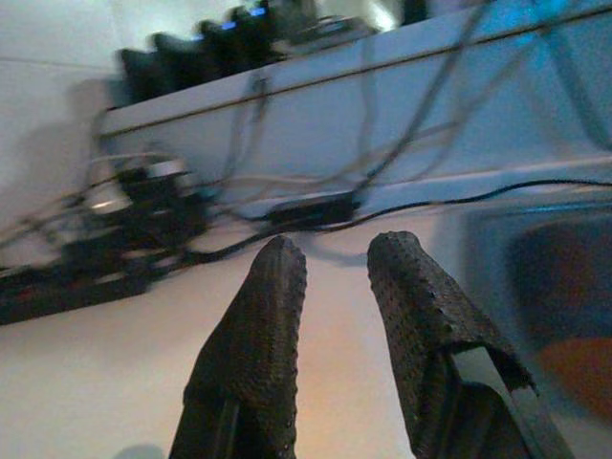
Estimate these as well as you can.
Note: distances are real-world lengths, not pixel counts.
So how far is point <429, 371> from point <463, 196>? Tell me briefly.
The distance separating point <429, 371> and point <463, 196> is roughly 46.8 centimetres.

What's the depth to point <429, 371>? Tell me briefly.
Looking through the camera, point <429, 371> is about 6.3 centimetres away.

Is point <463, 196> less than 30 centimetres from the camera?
no

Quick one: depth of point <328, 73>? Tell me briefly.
The z-distance from the camera to point <328, 73> is 51.7 centimetres.

